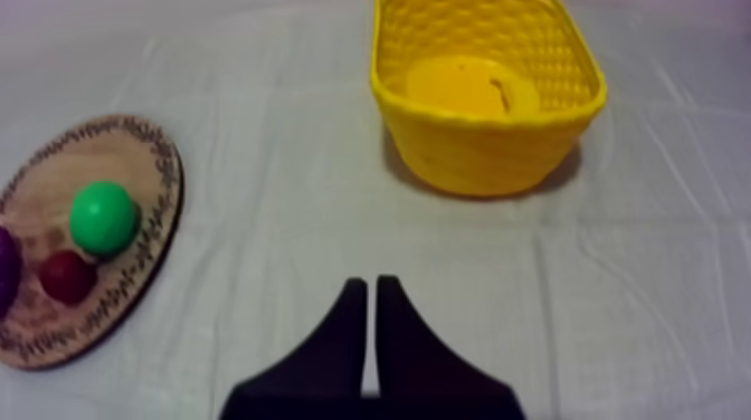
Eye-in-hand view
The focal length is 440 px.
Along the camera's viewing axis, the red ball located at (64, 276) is 11.3 inches out.
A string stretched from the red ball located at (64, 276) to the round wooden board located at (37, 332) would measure 2.9 inches.
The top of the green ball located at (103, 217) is 2.1 inches above the tabletop.
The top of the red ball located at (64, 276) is 1.8 inches above the tabletop.
